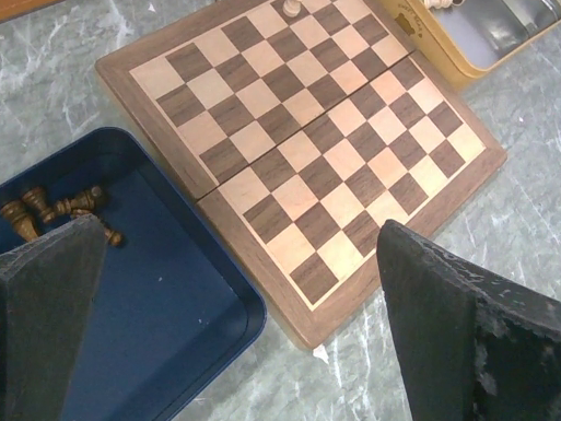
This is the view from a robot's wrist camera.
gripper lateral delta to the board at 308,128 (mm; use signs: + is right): +49
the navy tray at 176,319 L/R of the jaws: left
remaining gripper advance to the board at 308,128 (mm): 214
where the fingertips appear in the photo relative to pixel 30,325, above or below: above
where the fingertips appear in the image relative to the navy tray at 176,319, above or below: above
